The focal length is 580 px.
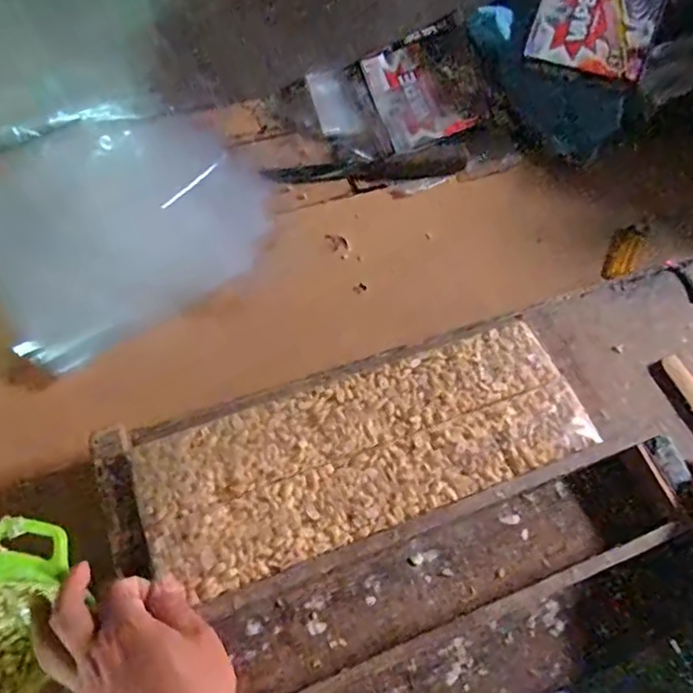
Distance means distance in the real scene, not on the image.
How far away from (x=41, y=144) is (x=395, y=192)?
0.44m

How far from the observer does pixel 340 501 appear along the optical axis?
457 millimetres

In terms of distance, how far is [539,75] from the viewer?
28.29 inches

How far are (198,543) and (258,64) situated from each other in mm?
593

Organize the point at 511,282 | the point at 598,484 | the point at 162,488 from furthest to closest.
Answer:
the point at 511,282 > the point at 598,484 > the point at 162,488

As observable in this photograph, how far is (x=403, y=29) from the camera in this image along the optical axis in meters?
0.75

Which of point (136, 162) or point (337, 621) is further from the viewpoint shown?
point (136, 162)

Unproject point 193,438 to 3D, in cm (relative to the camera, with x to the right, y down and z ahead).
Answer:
(-12.5, 7.5, 47.5)

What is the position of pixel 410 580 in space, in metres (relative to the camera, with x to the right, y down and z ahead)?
(0.052, 0.191, 0.474)

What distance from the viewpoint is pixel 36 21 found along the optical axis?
0.64 m

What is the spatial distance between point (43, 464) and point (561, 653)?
48.5cm

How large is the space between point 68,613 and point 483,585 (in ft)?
1.01

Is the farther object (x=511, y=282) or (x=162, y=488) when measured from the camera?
(x=511, y=282)

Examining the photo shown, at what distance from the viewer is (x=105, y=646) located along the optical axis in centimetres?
35.3

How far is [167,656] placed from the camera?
1.152 feet

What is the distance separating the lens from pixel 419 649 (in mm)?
453

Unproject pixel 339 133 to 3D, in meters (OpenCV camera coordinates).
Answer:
(-0.009, -0.273, 0.746)

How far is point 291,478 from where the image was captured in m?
0.47

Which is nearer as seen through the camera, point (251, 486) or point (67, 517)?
point (251, 486)

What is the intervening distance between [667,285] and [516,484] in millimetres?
307

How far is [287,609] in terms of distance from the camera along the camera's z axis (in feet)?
1.50

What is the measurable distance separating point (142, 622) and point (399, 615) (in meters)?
0.20

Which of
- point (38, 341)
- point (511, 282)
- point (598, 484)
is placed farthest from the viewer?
point (511, 282)
